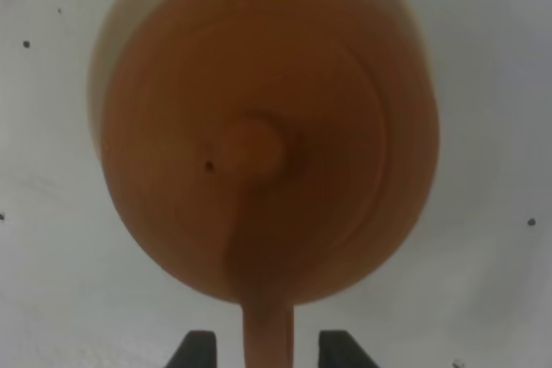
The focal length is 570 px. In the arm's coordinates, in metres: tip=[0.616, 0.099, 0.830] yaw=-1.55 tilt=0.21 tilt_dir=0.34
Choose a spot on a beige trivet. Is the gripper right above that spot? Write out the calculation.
Beige trivet: pixel (105, 50)
Where the gripper would land: (279, 249)
Offset right in the picture ≈ -0.054 m
Offset up in the picture ≈ 0.066 m
Picture right, in the arm's axes = (cos(yaw), sin(yaw)) = (cos(-1.55), sin(-1.55)) = (0.021, -1.000)
Picture up, in the arm's axes = (-sin(yaw), cos(yaw)) = (1.000, 0.021)
Move = offset right × picture right + offset up × picture up = -0.054 × (0.021, -1.000) + 0.066 × (1.000, 0.021) = (0.065, 0.055) m
New position = tip + move = (0.616, 0.099) + (0.065, 0.055) = (0.681, 0.154) m
Length of the move = √(0.065² + 0.055²) = 0.085 m
Lined up (within 0.02 m)? 0.085 ≥ 0.02, so no
